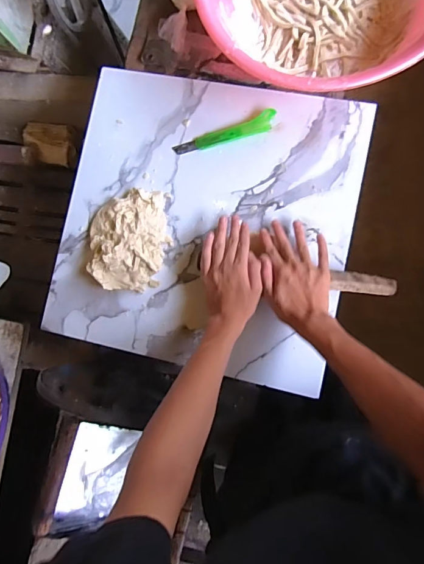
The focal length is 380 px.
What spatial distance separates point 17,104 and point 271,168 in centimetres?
77.2

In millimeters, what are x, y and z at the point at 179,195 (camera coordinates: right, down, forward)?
(-56, -155, 660)

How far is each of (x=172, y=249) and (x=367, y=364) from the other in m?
0.357

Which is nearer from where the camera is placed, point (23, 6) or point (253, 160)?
point (253, 160)

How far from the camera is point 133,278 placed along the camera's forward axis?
2.111 ft

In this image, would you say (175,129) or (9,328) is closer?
(175,129)

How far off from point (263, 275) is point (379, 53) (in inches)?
17.18

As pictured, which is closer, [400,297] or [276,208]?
[276,208]

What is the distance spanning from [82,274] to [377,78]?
0.561 m

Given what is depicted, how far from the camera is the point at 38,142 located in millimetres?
1064

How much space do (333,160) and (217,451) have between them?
56.9cm

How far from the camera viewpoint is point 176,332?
65.7 cm

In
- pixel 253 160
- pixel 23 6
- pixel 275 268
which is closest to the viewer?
pixel 275 268

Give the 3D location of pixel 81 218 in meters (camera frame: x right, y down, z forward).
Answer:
(-0.233, -0.119, 0.680)

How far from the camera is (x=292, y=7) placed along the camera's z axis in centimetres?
63.7

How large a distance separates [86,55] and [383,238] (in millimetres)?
1189

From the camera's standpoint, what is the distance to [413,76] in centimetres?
129.0

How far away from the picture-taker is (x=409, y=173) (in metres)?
1.388

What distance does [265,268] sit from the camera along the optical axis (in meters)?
0.584

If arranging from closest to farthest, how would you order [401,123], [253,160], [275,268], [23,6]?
[275,268]
[253,160]
[23,6]
[401,123]

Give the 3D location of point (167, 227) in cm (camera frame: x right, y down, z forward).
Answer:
(-7.7, -9.8, 65.6)

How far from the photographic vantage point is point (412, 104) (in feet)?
4.351

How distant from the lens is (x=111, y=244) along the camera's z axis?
24.97 inches
